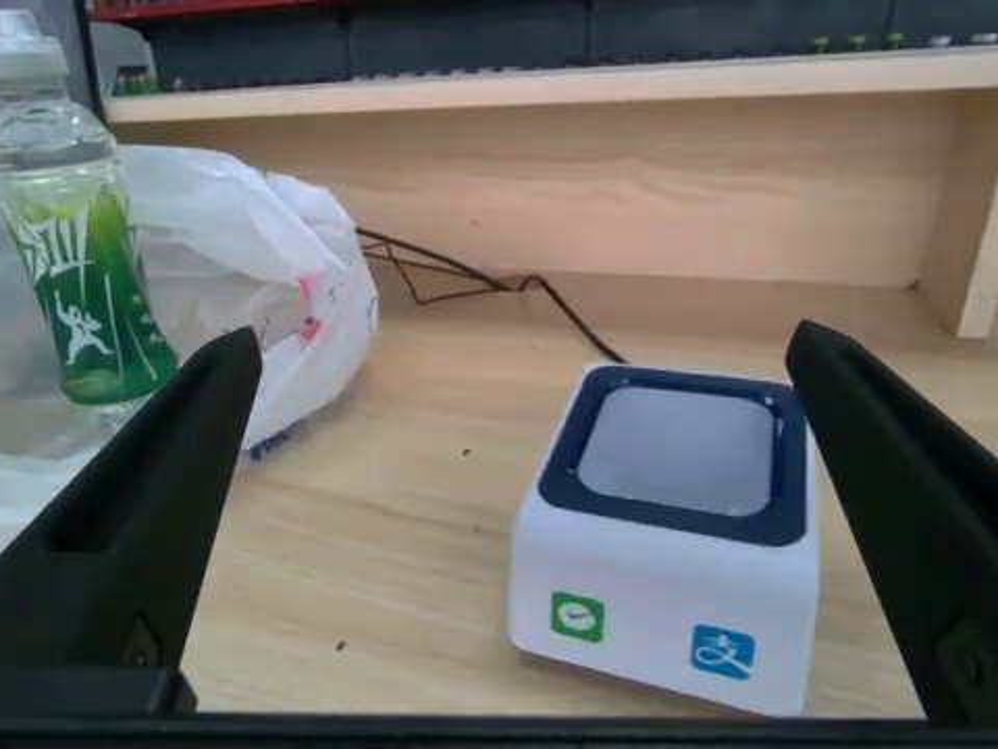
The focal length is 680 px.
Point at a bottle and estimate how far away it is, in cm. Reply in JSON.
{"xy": [67, 229], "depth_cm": 37.9}
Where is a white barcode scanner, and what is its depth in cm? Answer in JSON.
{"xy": [670, 541], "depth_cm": 21.3}
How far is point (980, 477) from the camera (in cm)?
8.3
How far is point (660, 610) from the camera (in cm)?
21.6
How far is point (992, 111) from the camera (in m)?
0.430
